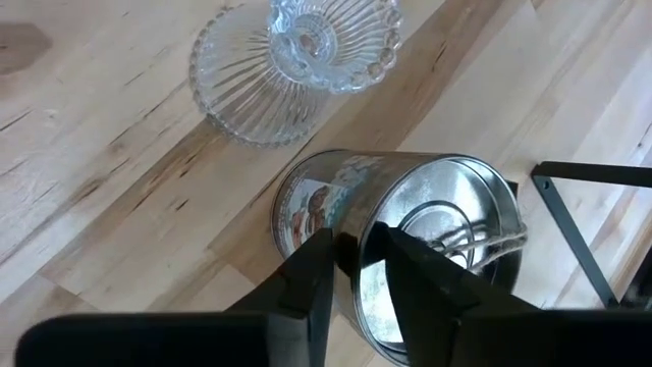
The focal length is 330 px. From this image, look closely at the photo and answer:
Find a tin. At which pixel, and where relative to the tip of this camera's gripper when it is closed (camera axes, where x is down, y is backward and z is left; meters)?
(336, 199), offset (-0.014, -0.005, 0.008)

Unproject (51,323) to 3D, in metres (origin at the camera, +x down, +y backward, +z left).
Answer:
(0.014, -0.033, 0.029)

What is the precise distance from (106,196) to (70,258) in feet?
0.095

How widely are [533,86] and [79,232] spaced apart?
0.260 m

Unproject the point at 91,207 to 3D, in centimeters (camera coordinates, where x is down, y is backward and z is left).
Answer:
(0.9, -13.1, 9.6)

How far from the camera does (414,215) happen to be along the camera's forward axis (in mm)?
105

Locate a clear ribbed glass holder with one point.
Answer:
[295, 61]

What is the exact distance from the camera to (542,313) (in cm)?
3.9

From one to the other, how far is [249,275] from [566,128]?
0.772ft

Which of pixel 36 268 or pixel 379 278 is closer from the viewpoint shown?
pixel 379 278

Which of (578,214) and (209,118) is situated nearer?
(209,118)

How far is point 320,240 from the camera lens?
0.092 metres

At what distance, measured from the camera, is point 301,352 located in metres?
0.050

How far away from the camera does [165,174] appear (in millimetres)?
139

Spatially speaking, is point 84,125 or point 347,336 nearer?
point 84,125

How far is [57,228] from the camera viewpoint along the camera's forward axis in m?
0.128

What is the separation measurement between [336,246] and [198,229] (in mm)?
76

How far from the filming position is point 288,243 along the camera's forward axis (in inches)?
5.76

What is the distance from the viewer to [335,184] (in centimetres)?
12.0
